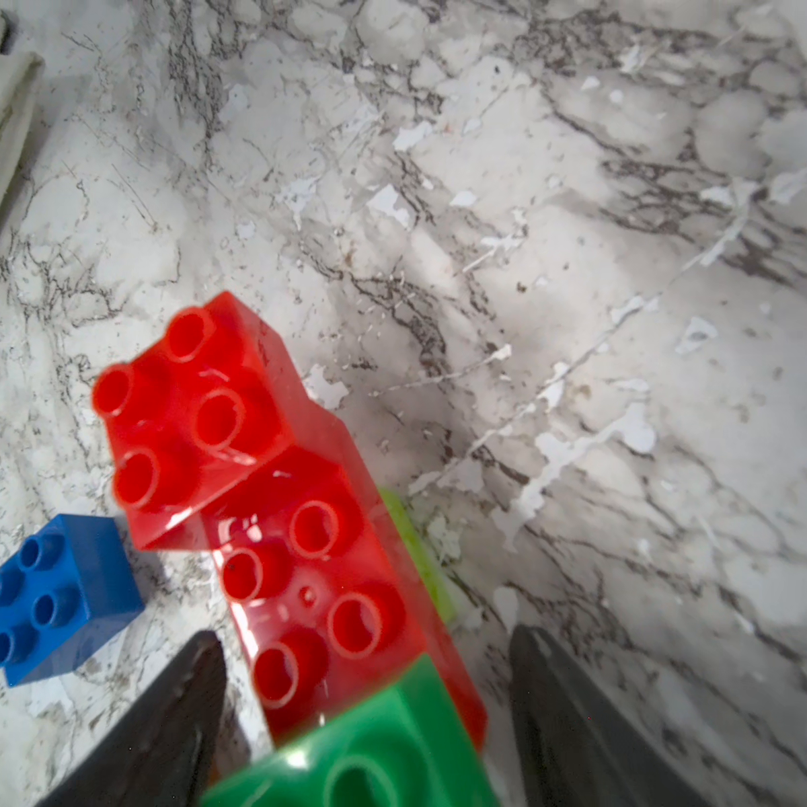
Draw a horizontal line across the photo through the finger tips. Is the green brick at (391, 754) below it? yes
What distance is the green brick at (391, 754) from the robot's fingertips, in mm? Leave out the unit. 46
